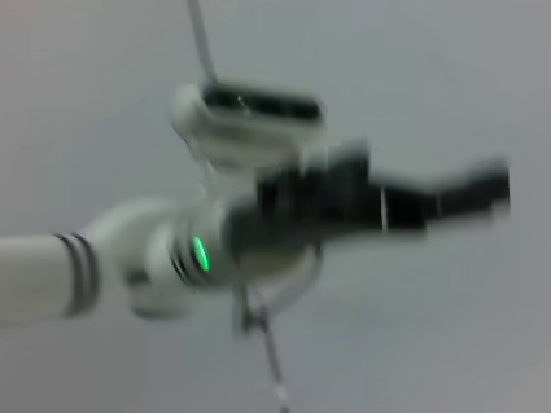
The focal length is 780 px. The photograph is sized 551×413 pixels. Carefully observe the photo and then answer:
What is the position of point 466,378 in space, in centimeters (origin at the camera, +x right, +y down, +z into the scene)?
(19.1, 17.3, 78.3)

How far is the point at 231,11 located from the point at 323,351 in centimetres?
35.4

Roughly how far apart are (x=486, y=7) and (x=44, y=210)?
486mm

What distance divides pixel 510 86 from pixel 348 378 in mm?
338

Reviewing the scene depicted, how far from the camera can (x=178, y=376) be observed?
0.777 meters

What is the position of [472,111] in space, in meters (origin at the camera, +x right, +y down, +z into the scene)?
(0.199, -0.096, 0.797)

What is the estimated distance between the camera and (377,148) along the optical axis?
0.792 metres

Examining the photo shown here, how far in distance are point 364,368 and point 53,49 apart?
442 mm

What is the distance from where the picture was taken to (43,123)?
78.2 cm

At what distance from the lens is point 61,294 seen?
505 millimetres

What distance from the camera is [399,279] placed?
786 millimetres

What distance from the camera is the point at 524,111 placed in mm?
798

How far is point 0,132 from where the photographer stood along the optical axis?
0.780 m

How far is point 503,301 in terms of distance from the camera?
0.787 m

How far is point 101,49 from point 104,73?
2.3 cm

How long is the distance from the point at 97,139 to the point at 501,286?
42.9cm

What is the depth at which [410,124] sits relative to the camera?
2.606 ft

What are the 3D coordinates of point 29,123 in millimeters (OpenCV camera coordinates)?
(-242, -81, 782)
